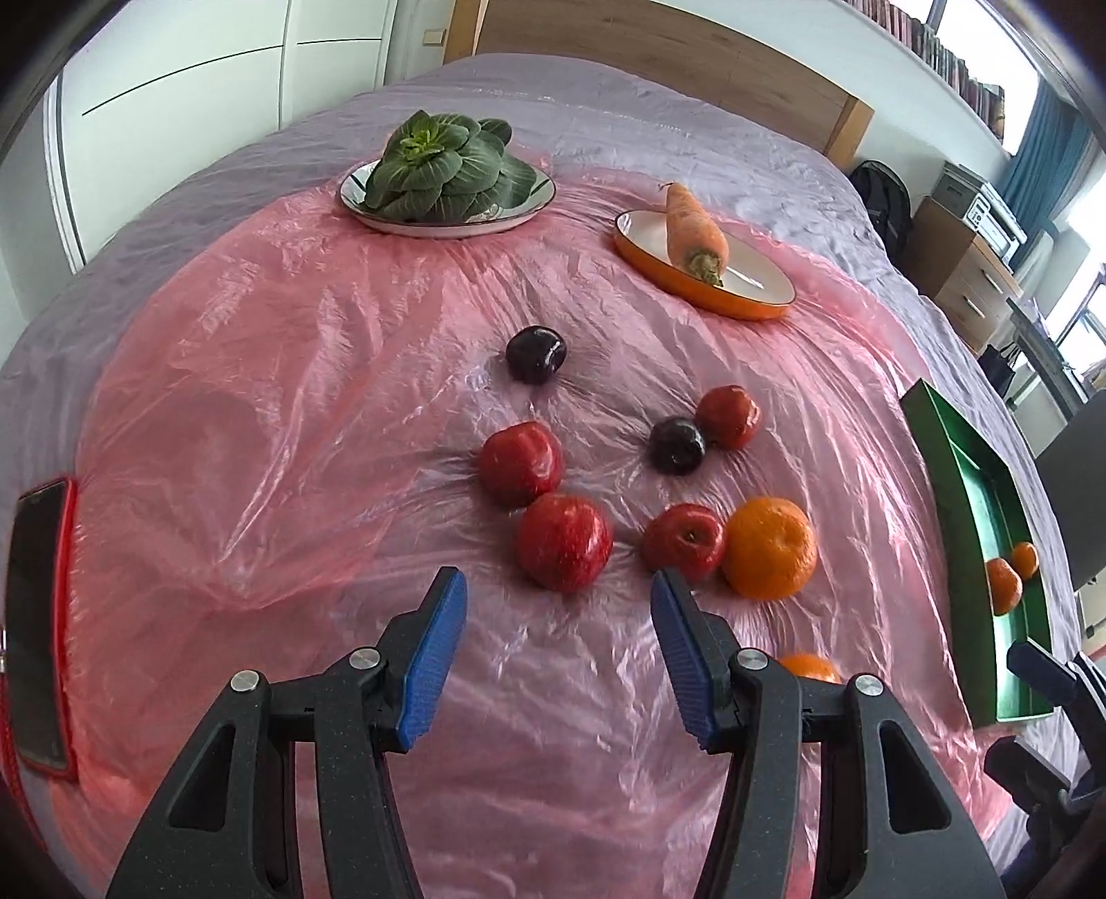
Query: Turned a quarter turn clockwise, would the red apple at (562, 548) sit above the large orange at (769, 560) in the picture?
Result: yes
Query: To help a person at the camera spot the red apple, should I tell them it's right or left of the large orange at (769, 560)?
Result: left
